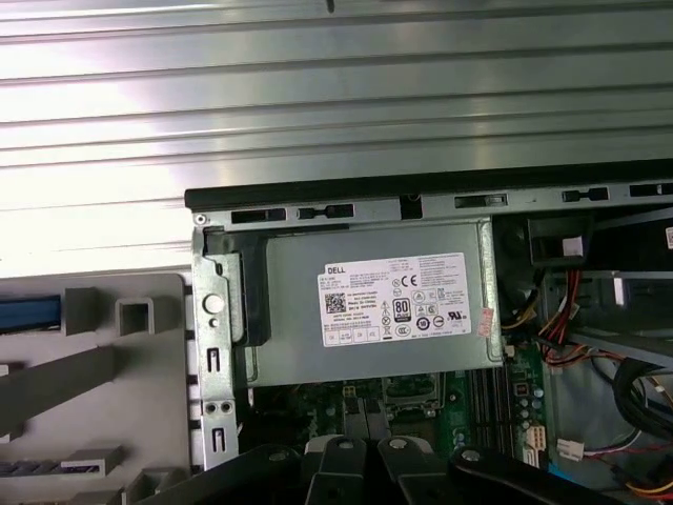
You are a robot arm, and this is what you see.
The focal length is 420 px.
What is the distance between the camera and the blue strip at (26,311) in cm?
About 29.3 centimetres
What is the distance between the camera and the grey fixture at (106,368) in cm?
About 35.1 centimetres
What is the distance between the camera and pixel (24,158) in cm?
About 37.3 centimetres
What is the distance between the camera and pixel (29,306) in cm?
About 29.5 centimetres
